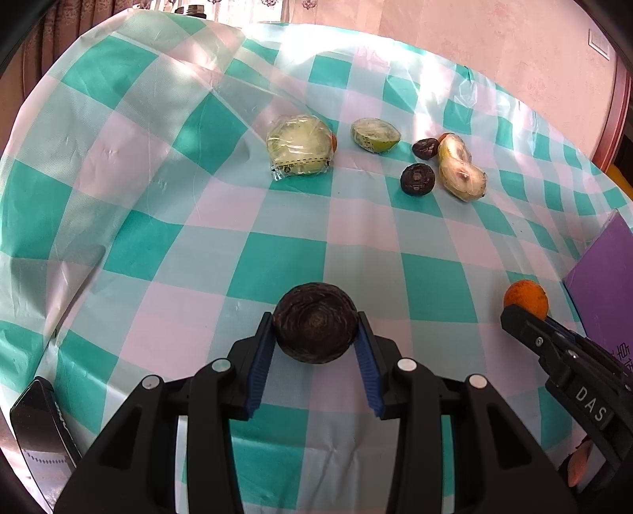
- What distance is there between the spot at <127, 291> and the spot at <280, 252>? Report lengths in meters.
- approx. 0.113 m
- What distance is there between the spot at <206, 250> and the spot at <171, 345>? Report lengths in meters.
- approx. 0.071 m
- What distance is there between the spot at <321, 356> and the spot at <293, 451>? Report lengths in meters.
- approx. 0.050 m
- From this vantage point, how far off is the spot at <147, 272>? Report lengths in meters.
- approx. 0.141 m
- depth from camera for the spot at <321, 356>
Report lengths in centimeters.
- approx. 10.3 cm
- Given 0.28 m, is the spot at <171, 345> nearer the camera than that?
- yes
